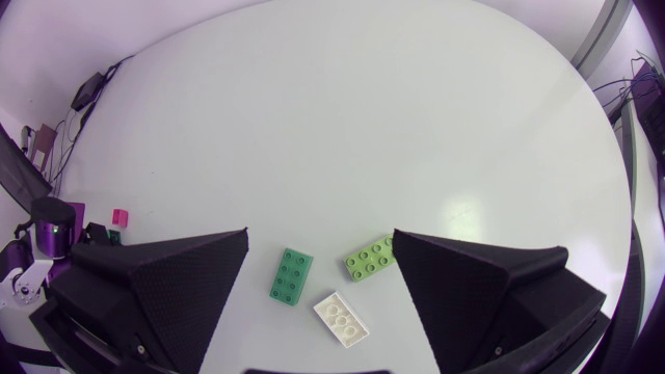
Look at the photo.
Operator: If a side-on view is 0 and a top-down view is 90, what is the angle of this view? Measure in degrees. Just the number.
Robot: 72
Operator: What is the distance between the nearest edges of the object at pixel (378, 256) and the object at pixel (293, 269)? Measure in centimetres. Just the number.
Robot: 3.5
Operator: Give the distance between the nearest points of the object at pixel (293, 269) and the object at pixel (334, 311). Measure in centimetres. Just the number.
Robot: 2.1
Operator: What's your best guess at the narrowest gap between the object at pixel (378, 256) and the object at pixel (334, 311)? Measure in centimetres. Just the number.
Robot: 2.2
